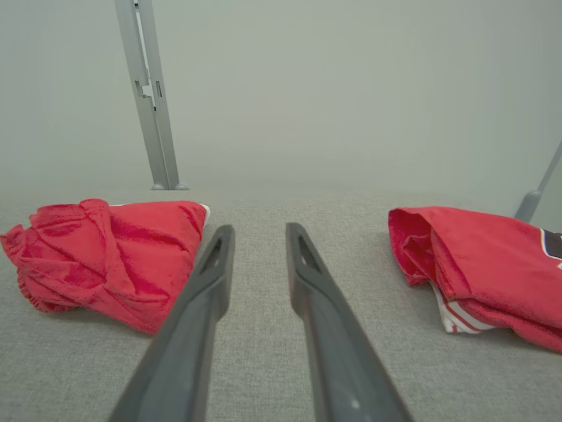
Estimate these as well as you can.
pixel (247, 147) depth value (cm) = 73
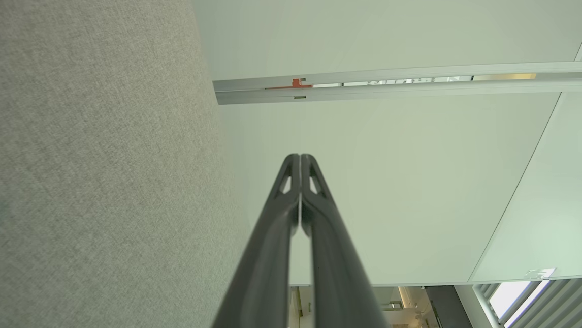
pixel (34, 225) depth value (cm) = 13
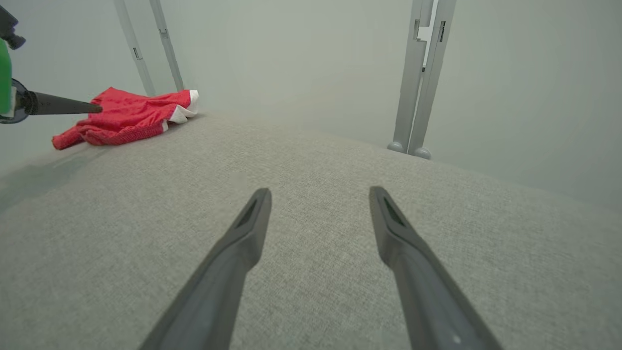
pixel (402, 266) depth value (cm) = 7
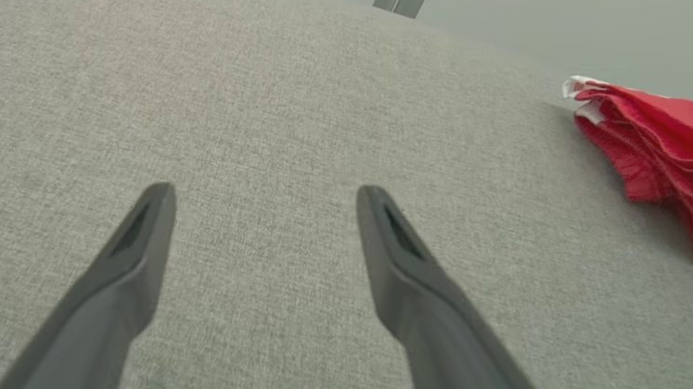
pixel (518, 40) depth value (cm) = 78
